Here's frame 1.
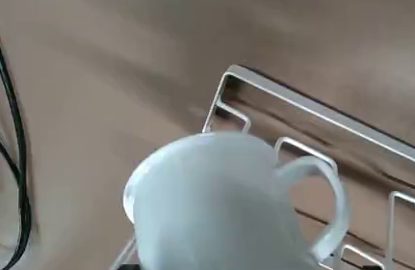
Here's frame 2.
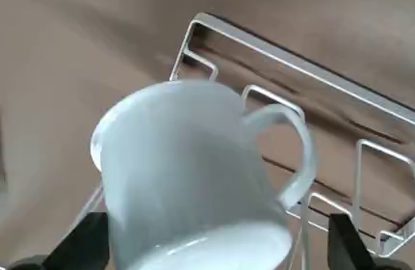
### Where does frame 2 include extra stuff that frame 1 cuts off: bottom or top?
bottom

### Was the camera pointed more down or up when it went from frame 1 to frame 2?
down

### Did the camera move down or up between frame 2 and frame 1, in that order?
up

